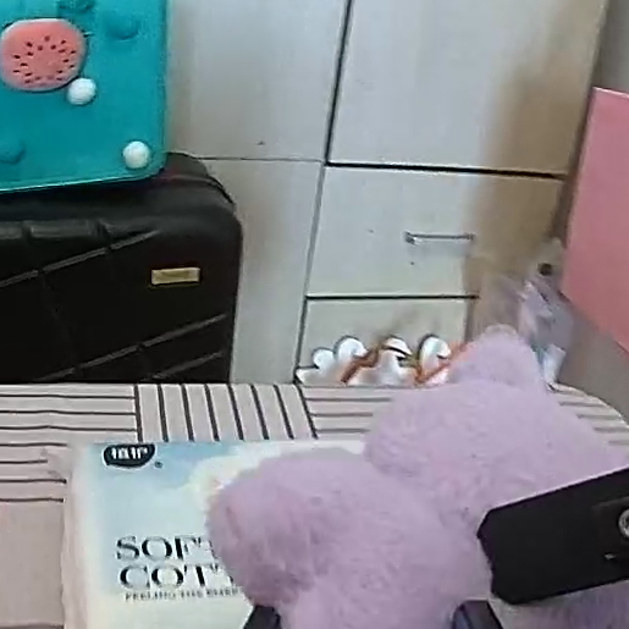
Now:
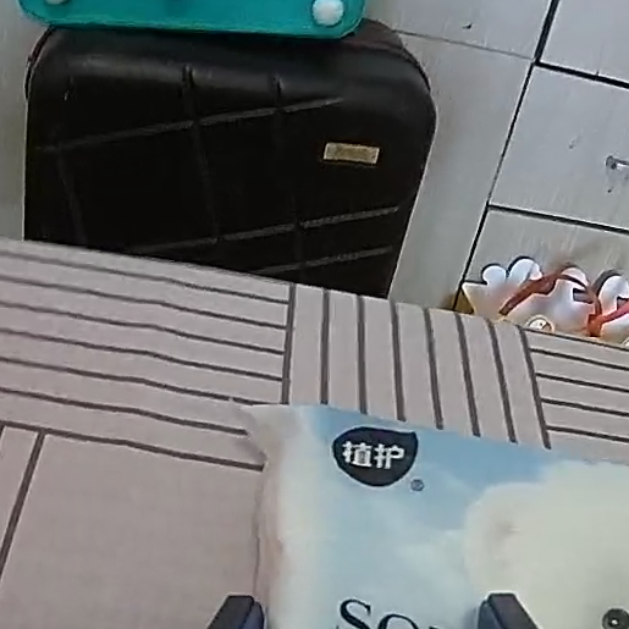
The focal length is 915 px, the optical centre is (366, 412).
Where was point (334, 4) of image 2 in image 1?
[140, 149]
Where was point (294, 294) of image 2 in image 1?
[139, 393]
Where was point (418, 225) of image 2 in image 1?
[245, 327]
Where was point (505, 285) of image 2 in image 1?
[334, 365]
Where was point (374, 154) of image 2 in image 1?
[194, 273]
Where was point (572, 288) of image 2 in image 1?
[395, 357]
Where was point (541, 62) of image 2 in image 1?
[331, 162]
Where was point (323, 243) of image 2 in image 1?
[165, 358]
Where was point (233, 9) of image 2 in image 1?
[56, 167]
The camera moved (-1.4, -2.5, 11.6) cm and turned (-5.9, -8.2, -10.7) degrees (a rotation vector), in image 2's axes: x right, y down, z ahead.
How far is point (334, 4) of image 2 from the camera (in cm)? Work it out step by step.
Match in image 1: (140, 149)
Lens distortion: too large to triangulate
Estimated depth ≈ 70.1 cm
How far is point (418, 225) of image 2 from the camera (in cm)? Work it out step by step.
Match in image 1: (245, 327)
Lens distortion: small
Without the rotation = (245, 327) rotated by (5.9, 8.2, 10.7) degrees = (402, 223)
Shift in x = 402 − 418 = -16 px
Pixels from centre = 402 − 366 = 36 px
Depth = (focal length × move right − pixels from centre × move ahead) ÷ shift = (915 × (-1.4) − 36 × 11.6) ÷ (-16) = (-1281 − 417.6) ÷ (-16) = -1698.6 ÷ (-16) = 106.2 cm
